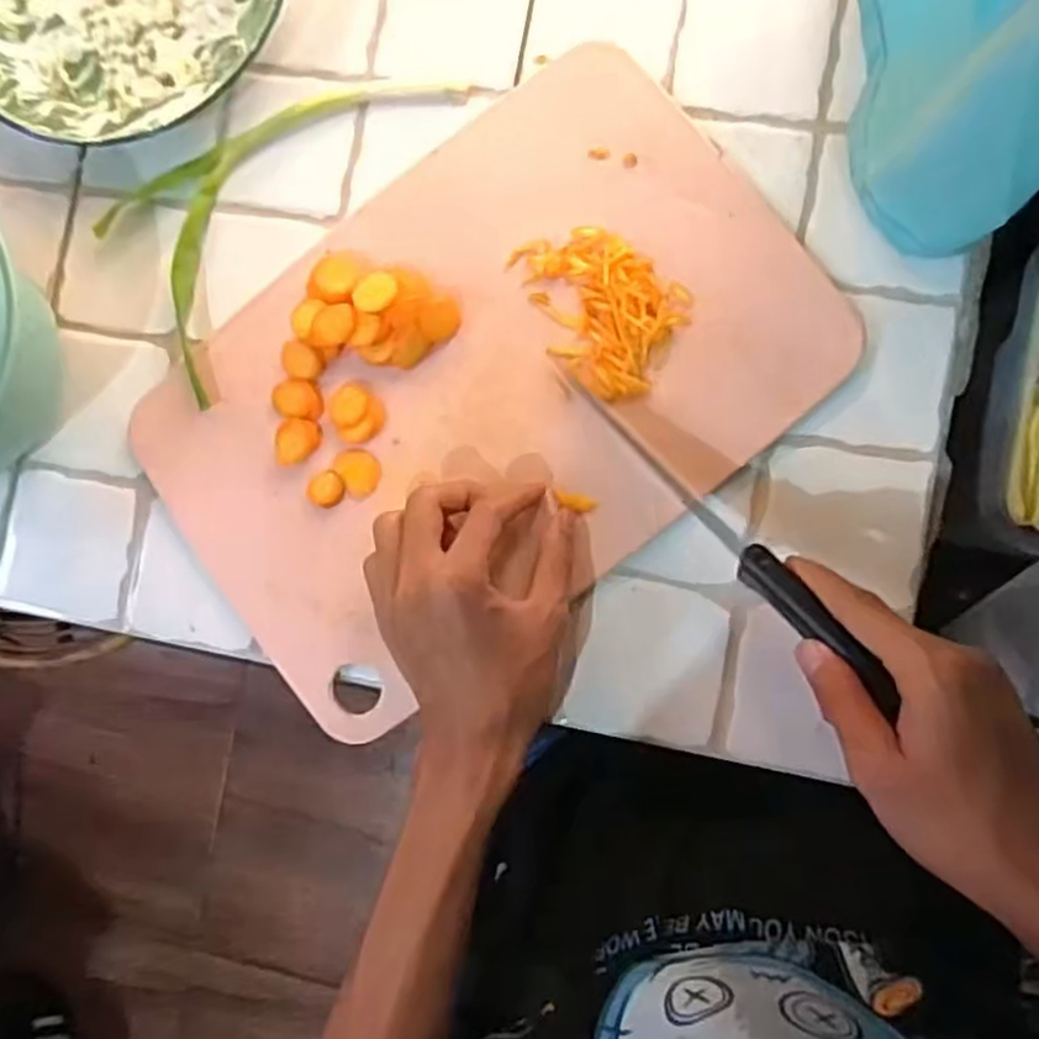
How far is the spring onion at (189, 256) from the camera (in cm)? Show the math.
Edges: (469, 83), (198, 404)
Real size ≈ 23.6 cm
Size in pixels = √((469 − 198)² + (404 − 83)²) = 420 px
Focal length ≈ 830 px
Depth = focal length × real size ÷ size in pixels = 830 × 23.6 ÷ 420 = 46.6 cm
